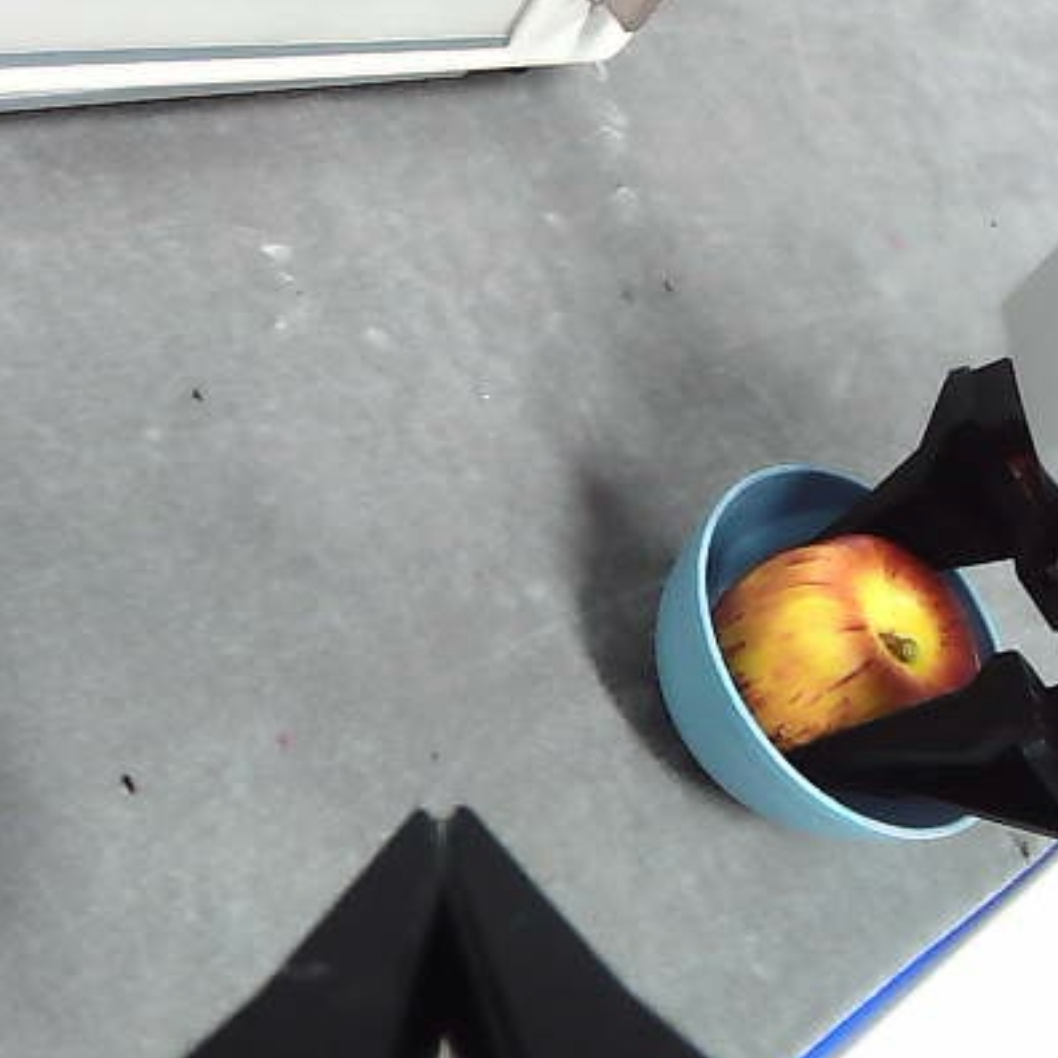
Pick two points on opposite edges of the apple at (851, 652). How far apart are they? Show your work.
Physical size ≈ 5.3 cm
Endpoints: (814, 547), (874, 716)
Apparent size = √((874 - 814)² + (716 - 547)²) = 179 px
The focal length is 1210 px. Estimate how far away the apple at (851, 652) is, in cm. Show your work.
Distance from the camera = focal length · physical size / apparent size = 1210 · 5.3 / 179 = 35.8 cm
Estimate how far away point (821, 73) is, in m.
0.64
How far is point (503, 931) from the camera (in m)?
0.09
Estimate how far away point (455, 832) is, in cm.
11.4
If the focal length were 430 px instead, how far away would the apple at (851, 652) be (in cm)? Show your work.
Distance from the camera = focal length · physical size / apparent size = 430 · 5.3 / 179 = 12.7 cm
